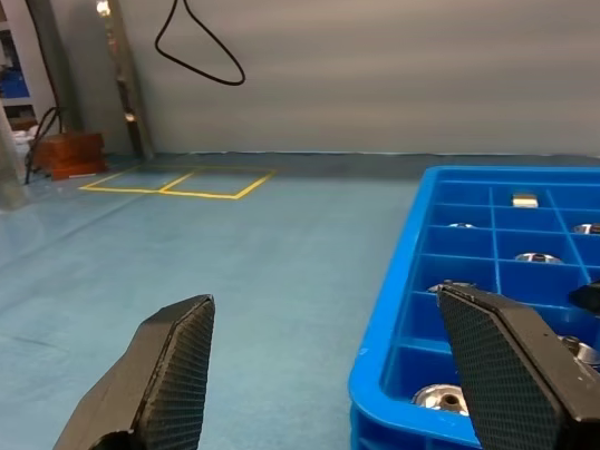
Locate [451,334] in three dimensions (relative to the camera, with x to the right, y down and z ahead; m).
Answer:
(0.035, 0.026, 0.103)

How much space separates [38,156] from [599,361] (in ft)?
3.051

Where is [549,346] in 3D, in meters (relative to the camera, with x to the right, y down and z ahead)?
(0.041, 0.020, 0.073)

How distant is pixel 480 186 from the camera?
0.430 metres

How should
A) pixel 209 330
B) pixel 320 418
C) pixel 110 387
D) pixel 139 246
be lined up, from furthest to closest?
pixel 139 246, pixel 320 418, pixel 209 330, pixel 110 387

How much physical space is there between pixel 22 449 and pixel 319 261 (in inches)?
11.16

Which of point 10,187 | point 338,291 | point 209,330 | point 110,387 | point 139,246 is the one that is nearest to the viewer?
point 110,387

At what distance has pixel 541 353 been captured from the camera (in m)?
0.071

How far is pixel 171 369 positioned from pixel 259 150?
81.7 cm

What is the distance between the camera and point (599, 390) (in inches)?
2.53

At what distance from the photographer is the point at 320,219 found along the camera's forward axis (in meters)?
0.540

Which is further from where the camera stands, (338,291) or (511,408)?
(338,291)

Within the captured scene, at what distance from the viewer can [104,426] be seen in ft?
0.198

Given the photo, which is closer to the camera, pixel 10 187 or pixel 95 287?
pixel 95 287

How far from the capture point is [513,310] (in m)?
0.083

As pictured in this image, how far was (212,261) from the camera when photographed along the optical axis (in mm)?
458

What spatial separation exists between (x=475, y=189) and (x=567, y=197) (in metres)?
0.078

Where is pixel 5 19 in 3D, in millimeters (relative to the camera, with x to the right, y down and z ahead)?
(-602, -422, 882)

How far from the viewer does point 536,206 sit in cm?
40.1

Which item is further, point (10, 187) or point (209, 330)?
point (10, 187)

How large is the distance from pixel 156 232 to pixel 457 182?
1.162 feet

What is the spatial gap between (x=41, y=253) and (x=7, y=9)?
64.7 centimetres

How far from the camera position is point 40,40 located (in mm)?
862
